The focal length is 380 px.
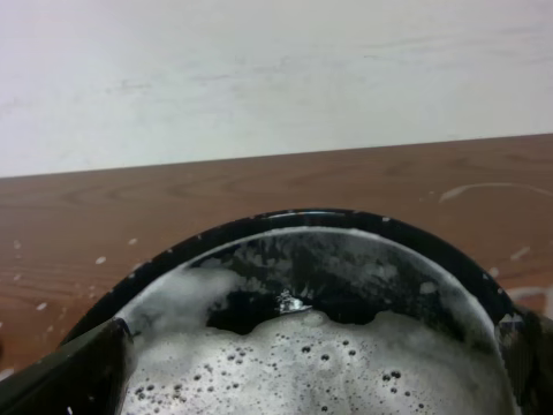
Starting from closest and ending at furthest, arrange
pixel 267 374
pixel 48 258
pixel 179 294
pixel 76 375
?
pixel 76 375 → pixel 267 374 → pixel 179 294 → pixel 48 258

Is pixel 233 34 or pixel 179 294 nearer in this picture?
pixel 179 294

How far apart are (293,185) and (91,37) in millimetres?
398

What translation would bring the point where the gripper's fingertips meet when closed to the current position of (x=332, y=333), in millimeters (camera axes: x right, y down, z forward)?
(38, 67, 205)

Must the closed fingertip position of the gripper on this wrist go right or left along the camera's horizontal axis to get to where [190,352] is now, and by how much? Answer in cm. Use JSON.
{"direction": "left", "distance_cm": 7.7}

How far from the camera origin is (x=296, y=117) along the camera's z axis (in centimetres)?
60.7

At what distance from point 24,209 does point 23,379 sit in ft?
2.205

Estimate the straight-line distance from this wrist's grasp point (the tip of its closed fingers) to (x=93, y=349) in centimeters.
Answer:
4.8

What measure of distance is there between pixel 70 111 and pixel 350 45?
19.59 inches

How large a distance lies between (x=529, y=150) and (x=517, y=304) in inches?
12.41

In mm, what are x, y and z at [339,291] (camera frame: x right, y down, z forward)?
(57, 76, 336)

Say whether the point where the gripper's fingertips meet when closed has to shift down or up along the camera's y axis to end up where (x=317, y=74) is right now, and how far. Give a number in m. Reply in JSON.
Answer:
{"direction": "up", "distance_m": 0.237}

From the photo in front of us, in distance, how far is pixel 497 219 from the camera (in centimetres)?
38.5

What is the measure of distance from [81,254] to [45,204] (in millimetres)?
220

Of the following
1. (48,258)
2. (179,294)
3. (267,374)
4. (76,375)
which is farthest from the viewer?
(48,258)

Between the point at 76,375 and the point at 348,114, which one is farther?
the point at 348,114

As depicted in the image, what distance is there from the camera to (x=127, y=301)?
369mm

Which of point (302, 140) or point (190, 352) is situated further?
point (302, 140)

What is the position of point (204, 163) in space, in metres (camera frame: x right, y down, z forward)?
(-0.126, -0.079, 0.677)

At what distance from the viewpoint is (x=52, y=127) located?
710mm

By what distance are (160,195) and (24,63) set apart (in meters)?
0.336

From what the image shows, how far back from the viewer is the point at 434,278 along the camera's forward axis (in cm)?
31.8

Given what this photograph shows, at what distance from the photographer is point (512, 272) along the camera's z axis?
31.7cm

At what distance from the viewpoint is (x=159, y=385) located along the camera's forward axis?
291mm

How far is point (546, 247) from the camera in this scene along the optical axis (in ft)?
1.100

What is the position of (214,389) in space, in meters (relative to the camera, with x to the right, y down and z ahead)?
(-0.045, 0.134, 0.279)

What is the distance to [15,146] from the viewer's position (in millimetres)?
751
